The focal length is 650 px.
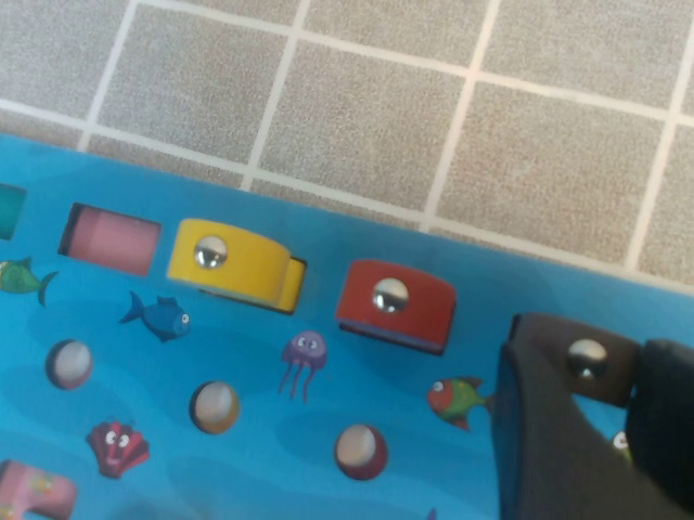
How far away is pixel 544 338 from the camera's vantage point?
0.431ft

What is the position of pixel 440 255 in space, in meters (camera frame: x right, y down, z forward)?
(0.024, -0.003, 0.154)

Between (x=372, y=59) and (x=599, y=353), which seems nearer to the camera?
(x=599, y=353)

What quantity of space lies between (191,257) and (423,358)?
0.190 feet

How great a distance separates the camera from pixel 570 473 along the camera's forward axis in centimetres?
7.2

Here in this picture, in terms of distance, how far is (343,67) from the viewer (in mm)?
171

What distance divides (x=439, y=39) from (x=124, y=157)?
89 millimetres

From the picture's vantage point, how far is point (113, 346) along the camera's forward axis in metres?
0.162

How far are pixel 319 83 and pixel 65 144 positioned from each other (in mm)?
71

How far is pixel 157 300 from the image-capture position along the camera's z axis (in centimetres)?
16.2

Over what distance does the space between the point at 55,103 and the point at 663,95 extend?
0.158 meters

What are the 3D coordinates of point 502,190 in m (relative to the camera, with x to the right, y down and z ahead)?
(0.040, -0.019, 0.160)

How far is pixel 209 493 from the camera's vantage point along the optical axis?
0.153m

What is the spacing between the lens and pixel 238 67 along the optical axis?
17.6 cm

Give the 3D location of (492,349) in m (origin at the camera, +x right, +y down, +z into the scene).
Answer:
(0.035, 0.018, 0.148)

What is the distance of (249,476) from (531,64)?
4.77 inches

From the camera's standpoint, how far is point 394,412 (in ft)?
0.491

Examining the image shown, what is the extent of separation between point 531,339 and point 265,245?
0.058 metres

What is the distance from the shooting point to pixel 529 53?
6.49 inches

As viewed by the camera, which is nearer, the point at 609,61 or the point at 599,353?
the point at 599,353

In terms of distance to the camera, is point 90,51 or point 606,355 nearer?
point 606,355
